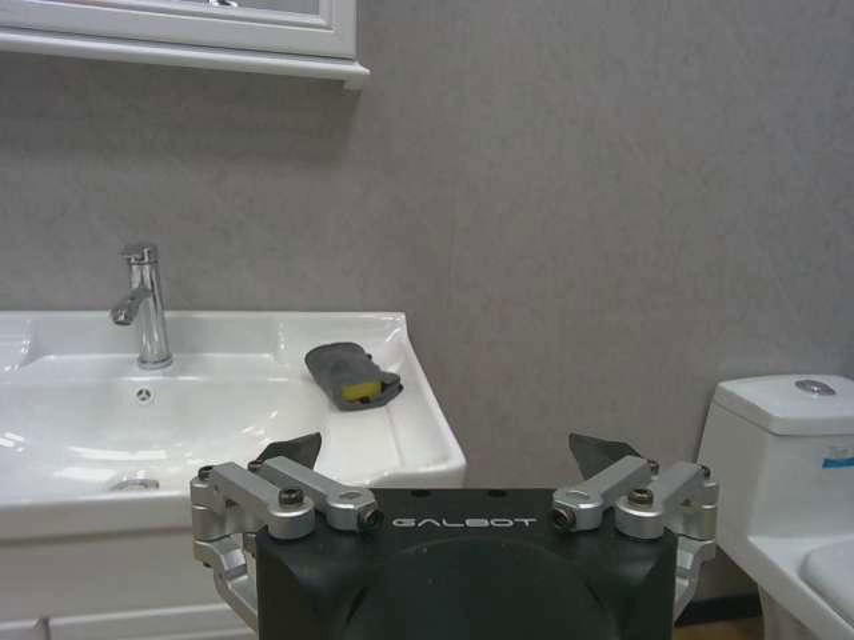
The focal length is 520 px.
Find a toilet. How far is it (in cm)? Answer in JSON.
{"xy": [778, 436], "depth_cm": 96.4}
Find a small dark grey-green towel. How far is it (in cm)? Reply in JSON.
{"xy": [339, 366], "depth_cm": 73.9}
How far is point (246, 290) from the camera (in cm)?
88.2
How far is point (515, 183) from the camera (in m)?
0.914
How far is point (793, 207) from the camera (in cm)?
102.9
